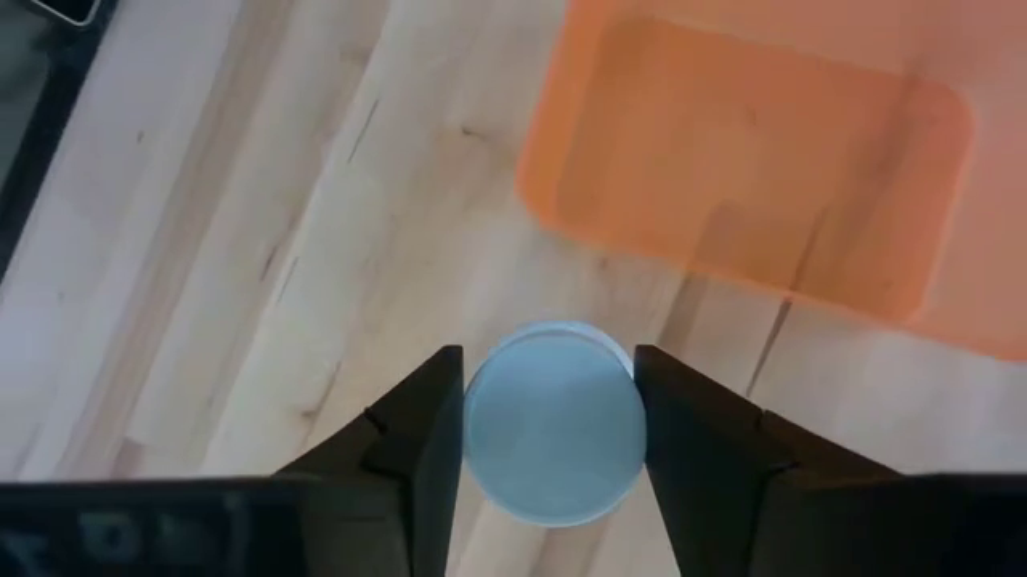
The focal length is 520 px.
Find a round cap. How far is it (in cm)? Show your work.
Position in the image: (554, 420)
Edges: (555, 321), (555, 526)
Span in pixels = 526 - 321 = 205 px
Actual span ≈ 3.7 cm
Depth = focal length · actual span / span in pixels = 520 · 3.7 / 205 = 9.4 cm
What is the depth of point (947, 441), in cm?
21.8
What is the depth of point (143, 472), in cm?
25.4
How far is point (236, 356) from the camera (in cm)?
25.3
